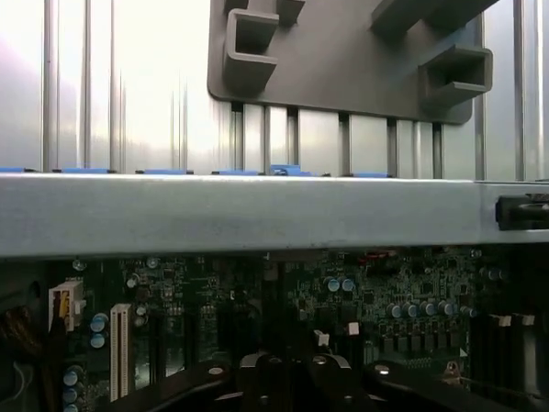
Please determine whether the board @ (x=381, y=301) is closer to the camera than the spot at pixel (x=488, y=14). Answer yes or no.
Yes.

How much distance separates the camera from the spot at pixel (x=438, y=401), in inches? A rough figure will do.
3in.

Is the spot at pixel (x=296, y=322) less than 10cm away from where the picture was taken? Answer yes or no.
No.

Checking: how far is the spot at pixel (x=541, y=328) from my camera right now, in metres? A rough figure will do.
0.27m.

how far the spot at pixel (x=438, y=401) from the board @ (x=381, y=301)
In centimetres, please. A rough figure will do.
17cm.

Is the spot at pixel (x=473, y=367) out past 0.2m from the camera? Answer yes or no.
Yes.

